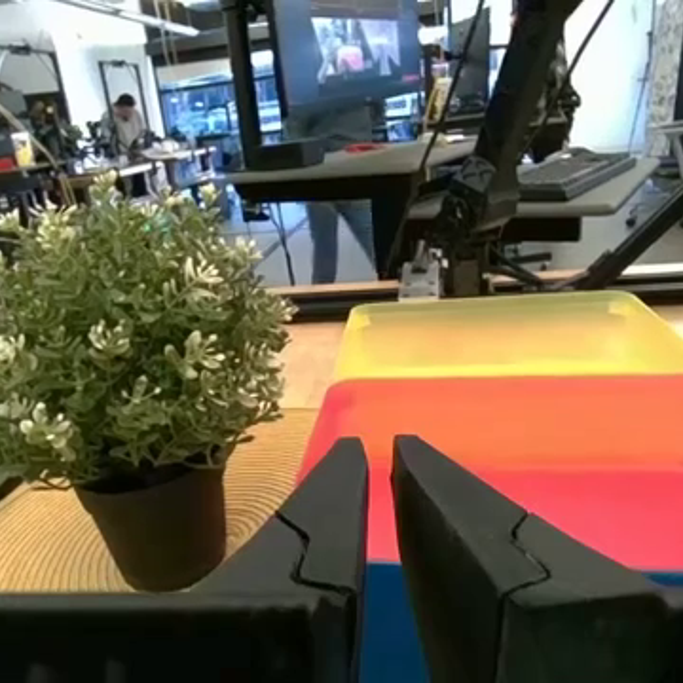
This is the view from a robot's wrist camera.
lateral delta fingertips to the red tray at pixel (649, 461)
Give it in m. A rough figure will do. 0.21 metres right
Robot, how far forward along the tool axis is the red tray from your fingertips in m? A rough figure will do. approximately 0.26 metres
How much do I need to move up or down, in my own frame, to center the gripper on the red tray in m? A rough figure will do. 0.15 metres down
